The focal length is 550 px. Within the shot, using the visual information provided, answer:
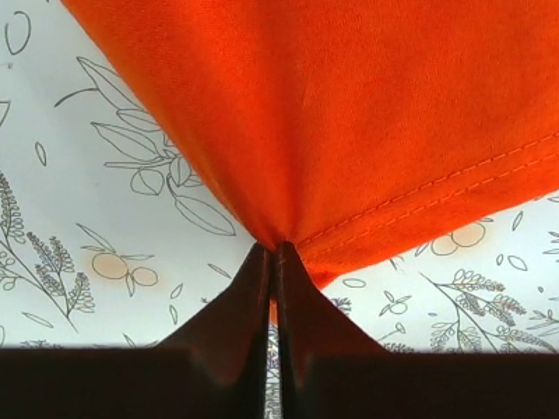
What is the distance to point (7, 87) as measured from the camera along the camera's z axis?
0.127 m

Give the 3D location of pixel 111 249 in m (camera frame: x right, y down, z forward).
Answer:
(-0.050, 0.012, 0.163)

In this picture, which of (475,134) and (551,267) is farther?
(551,267)

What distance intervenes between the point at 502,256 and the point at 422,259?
2.4 cm

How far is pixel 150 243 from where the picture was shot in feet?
0.530

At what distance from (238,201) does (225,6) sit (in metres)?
0.049

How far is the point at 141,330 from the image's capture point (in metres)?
0.188

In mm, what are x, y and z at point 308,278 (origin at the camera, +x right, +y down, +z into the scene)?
(6, 14, 115)

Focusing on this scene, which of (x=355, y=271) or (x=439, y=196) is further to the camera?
(x=355, y=271)

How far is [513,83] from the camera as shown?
0.419 ft

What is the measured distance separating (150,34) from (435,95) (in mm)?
67

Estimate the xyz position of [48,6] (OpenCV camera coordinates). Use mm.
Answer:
(-49, -43, 115)

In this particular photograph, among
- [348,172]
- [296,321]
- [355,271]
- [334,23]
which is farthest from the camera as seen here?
[355,271]

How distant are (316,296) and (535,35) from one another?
0.251 feet

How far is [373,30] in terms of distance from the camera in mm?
119

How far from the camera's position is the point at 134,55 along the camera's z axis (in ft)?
0.395

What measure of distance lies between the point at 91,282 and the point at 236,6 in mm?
100

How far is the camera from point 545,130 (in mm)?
137

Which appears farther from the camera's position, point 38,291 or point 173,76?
point 38,291

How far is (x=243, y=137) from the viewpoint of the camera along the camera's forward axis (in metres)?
0.132

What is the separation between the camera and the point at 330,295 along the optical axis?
0.177 m

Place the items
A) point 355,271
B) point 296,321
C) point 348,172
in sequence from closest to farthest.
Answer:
point 296,321, point 348,172, point 355,271
